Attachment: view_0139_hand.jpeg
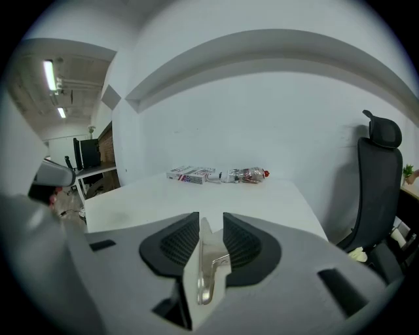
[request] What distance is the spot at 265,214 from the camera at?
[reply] It's roughly 240 mm from the lens.
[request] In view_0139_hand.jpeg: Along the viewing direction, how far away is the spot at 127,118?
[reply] Its depth is about 769 mm.
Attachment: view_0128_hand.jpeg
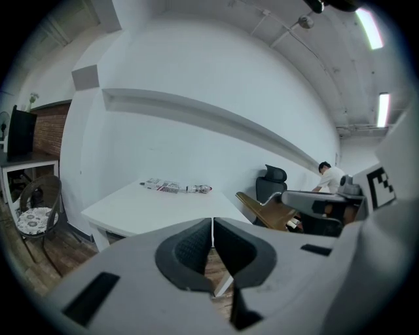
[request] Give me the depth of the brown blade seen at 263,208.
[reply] Somewhere near 183 mm.
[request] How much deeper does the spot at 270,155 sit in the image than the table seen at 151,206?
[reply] 634 mm farther.
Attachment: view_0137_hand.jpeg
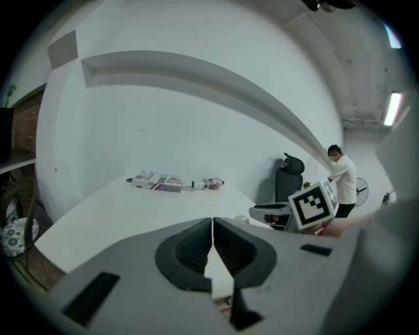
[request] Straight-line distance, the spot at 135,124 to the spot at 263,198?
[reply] About 1247 mm.
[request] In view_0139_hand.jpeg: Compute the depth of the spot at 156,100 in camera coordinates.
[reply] It's roughly 710 mm from the lens.
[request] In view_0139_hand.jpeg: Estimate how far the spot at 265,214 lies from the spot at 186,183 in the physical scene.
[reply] I'd say 376 mm.
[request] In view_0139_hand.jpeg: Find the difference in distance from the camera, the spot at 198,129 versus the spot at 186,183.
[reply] Estimated 110 mm.
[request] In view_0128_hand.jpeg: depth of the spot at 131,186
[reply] Looks like 583 mm.
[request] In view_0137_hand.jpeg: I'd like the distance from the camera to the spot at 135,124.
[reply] Estimated at 493 mm.
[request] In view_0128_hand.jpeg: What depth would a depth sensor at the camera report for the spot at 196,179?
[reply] I'd estimate 904 mm.
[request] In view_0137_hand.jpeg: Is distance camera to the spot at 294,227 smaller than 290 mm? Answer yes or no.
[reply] yes
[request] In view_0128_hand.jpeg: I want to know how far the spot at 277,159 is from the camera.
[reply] Approximately 1132 mm.
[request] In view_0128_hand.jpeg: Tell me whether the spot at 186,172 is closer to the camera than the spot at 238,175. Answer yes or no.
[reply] yes
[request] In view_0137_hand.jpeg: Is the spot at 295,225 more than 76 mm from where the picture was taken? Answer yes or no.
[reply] yes
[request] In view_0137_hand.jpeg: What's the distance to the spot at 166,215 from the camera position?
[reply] Depth: 310 mm.
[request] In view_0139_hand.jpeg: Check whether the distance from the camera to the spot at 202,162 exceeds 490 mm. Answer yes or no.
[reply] yes
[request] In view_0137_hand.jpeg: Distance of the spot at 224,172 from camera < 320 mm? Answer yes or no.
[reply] no
